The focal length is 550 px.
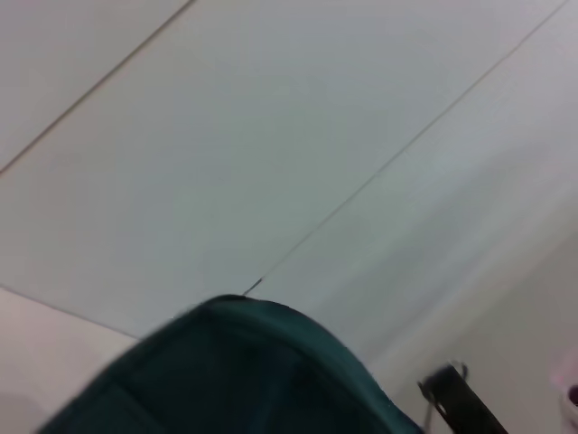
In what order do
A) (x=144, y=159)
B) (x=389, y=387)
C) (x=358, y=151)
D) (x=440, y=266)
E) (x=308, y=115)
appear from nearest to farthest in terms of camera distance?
(x=144, y=159)
(x=308, y=115)
(x=358, y=151)
(x=440, y=266)
(x=389, y=387)

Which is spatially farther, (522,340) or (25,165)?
(522,340)

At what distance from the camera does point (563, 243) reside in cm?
166.1

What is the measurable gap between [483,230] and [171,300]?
0.724 meters

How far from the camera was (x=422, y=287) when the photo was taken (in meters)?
1.113

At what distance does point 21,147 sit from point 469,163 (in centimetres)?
66.3

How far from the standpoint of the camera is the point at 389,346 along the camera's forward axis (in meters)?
1.249

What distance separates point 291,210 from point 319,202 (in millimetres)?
44

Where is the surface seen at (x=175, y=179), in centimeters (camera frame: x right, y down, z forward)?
(-9.8, -3.6, 50.2)

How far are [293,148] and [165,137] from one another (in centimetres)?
15.6

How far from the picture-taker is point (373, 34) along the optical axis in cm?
54.0

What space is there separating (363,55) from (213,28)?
0.599 ft

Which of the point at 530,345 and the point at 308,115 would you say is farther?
the point at 530,345

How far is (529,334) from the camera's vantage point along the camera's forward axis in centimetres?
158.4

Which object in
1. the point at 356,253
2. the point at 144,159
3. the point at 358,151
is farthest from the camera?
the point at 356,253

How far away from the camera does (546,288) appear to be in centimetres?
162.3

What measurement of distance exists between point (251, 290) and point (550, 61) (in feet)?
1.784

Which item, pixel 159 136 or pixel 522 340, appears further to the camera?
pixel 522 340

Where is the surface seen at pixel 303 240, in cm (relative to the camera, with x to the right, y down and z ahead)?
(2.7, 2.8, 70.8)

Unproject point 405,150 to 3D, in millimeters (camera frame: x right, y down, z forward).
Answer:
(158, -89, 713)

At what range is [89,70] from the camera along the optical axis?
1.282 feet

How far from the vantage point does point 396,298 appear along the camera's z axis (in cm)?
106.1

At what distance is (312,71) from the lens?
52.1 centimetres
